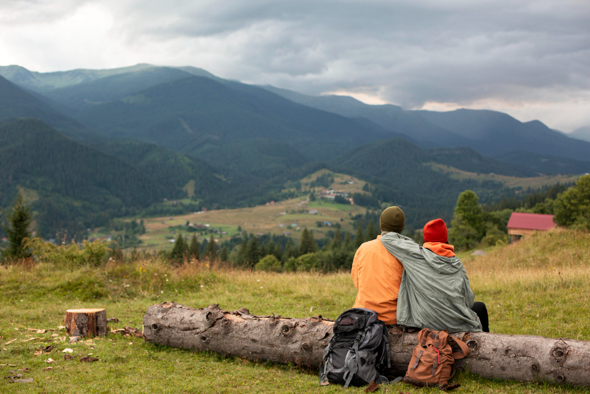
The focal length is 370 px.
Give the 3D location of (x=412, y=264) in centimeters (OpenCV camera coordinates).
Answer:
(160, 92, 510)

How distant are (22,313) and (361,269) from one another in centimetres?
826

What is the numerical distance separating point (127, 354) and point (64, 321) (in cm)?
252

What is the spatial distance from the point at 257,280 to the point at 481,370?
7.91 metres

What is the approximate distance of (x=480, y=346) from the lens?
4961mm

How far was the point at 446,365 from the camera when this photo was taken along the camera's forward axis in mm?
4762

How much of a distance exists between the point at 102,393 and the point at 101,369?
0.88 m

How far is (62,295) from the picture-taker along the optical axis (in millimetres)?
10570

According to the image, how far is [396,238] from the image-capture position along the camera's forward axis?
205 inches

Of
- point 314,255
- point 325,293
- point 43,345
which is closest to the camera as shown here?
point 43,345

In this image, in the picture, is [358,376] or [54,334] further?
[54,334]

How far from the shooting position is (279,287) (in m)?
11.0

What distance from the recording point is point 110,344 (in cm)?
676

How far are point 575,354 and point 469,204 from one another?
59.7 m

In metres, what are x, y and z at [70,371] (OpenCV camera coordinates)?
(-3.32, 2.58, 5.51)

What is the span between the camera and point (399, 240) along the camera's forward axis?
17.0 ft

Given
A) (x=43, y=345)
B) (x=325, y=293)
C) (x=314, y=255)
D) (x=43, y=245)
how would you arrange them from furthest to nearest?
1. (x=314, y=255)
2. (x=43, y=245)
3. (x=325, y=293)
4. (x=43, y=345)

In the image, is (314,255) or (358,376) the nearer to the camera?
(358,376)

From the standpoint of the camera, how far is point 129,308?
9.70 m

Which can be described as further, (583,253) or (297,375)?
(583,253)

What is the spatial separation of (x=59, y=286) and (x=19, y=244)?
11712 millimetres

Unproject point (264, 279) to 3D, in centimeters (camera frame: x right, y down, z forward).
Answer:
(-101, 270, 1218)

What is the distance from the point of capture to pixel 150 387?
16.5ft
